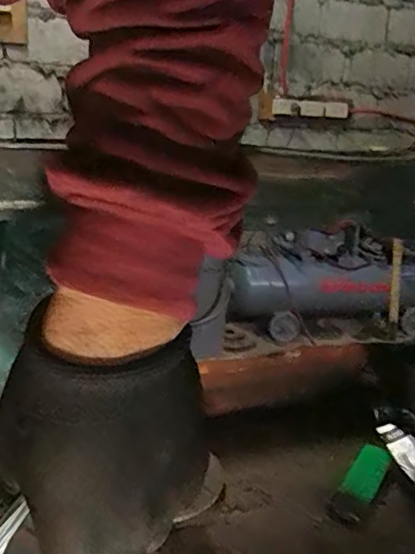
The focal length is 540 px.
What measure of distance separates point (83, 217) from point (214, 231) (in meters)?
0.059

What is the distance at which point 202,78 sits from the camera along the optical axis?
249 mm

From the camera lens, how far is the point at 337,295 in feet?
1.815

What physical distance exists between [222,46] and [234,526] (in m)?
0.301

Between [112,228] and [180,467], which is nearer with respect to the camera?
[112,228]

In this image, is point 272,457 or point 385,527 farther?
point 272,457

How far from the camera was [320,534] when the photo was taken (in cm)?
37.4

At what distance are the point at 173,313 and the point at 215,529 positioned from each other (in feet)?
0.651

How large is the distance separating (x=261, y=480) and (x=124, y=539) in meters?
0.205

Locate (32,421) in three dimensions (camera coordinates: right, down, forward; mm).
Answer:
(-71, 58, 222)

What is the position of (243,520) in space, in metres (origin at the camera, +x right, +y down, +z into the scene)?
(0.024, 0.164, 0.381)

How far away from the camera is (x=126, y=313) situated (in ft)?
0.752

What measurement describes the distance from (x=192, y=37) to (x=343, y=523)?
32.5cm

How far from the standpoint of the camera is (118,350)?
226 millimetres

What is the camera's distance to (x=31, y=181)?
28.3cm

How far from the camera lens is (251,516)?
1.259 ft

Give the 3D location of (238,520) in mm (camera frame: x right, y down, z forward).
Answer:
(20, 164, 380)

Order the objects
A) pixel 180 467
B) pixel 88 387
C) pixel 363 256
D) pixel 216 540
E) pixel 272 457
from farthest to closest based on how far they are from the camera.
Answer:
pixel 363 256 → pixel 272 457 → pixel 216 540 → pixel 180 467 → pixel 88 387

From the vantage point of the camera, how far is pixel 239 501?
1.296 feet

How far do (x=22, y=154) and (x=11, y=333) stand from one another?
0.523 ft

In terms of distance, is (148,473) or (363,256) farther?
(363,256)

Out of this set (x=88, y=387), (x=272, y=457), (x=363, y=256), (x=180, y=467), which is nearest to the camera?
(x=88, y=387)

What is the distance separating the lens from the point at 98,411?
220mm
